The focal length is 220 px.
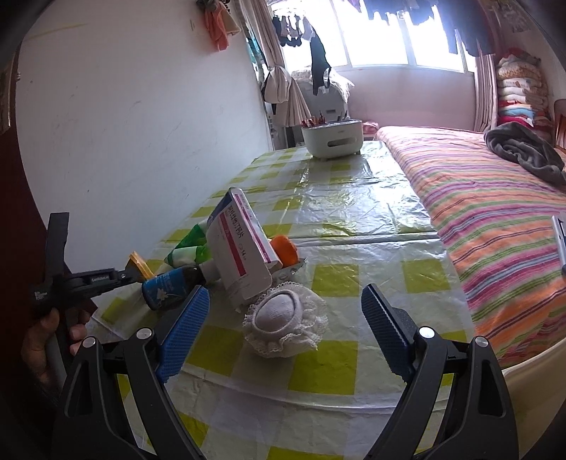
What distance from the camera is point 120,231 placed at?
0.511 m

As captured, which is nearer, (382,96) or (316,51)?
(316,51)

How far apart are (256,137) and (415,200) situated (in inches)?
47.20

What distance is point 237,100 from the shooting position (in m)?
1.092

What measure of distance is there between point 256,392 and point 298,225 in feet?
0.917

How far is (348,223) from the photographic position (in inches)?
13.80

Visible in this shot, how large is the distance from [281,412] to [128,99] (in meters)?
0.838

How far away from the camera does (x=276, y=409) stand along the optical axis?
13.4cm

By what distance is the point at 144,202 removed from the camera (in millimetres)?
597

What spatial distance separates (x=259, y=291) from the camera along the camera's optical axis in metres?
0.208

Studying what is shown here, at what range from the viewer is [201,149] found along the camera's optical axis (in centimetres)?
85.2

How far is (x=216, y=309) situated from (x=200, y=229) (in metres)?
0.172

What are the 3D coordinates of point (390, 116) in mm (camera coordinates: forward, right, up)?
(2032, 1215, 1323)

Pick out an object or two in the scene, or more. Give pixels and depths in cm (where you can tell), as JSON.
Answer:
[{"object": "yellow-checked table", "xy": [336, 361], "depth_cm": 16.4}, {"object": "white basket", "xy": [333, 140], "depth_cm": 64.7}, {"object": "dark garment", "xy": [524, 149]}, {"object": "striped bed", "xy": [495, 212]}, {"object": "white lace-edged ball", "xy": [283, 315]}]

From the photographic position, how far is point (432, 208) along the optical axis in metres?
0.373

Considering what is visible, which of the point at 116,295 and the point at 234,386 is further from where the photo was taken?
the point at 116,295

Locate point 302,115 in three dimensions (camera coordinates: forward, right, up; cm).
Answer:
(155.5, 14.4, 92.2)

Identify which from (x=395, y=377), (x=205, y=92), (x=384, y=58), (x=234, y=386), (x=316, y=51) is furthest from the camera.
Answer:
(x=384, y=58)
